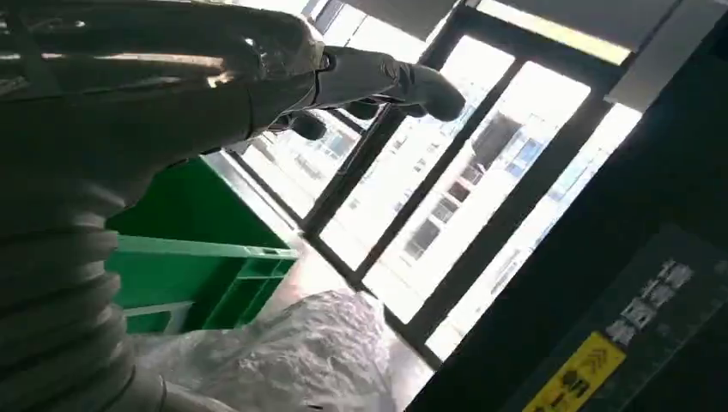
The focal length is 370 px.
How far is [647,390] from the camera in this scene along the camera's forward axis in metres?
0.187

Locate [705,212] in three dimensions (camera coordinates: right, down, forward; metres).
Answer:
(0.182, 0.002, 0.198)

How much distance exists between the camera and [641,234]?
208 mm

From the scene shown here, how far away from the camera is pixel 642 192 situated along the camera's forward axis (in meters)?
0.213

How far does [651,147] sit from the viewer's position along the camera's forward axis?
21.7 cm

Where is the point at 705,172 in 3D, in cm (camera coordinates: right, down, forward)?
(18.6, -1.9, 20.2)

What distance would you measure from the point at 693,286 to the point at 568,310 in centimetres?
6.1

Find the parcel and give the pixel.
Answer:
[293,352]

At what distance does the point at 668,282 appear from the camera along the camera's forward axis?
0.645 ft

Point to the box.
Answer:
(206, 249)

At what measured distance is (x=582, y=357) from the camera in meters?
0.204

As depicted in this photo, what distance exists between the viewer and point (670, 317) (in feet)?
0.631

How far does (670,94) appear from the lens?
21.6cm

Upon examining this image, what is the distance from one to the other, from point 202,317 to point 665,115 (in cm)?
35.3

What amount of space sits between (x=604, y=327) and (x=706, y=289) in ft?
0.170

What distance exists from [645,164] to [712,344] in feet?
0.330
